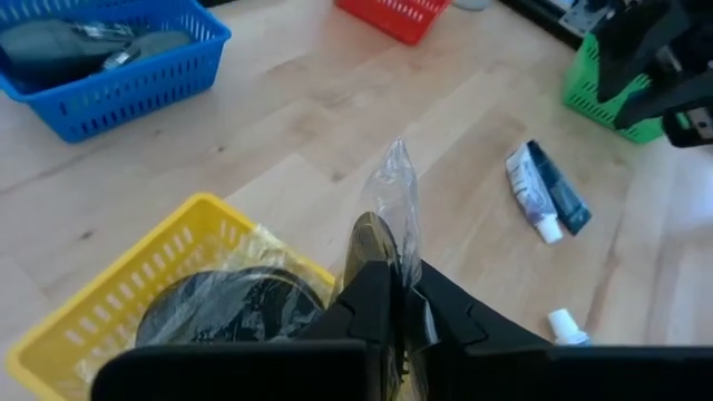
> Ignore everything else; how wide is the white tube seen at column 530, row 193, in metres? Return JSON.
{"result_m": 0.030}
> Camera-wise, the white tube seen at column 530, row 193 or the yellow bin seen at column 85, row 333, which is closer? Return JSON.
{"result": "yellow bin"}
